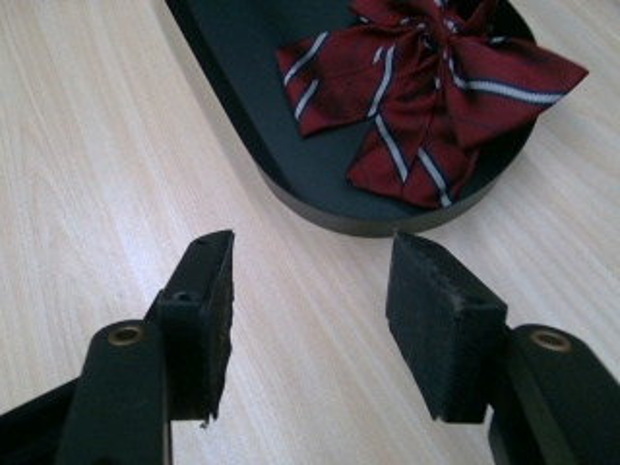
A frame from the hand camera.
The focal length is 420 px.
### farther from camera: pixel (x=578, y=353) or pixel (x=173, y=88)?
Pixel (x=173, y=88).

### what is distance of pixel (x=467, y=196) to the camera
Answer in centimeters.
20 centimetres.

### How far is pixel (x=427, y=165) from me, looking through this camera (centimeters)?
22 centimetres.

### How far is pixel (x=295, y=84) from where the picture was taken (centimeters)?
25 centimetres.

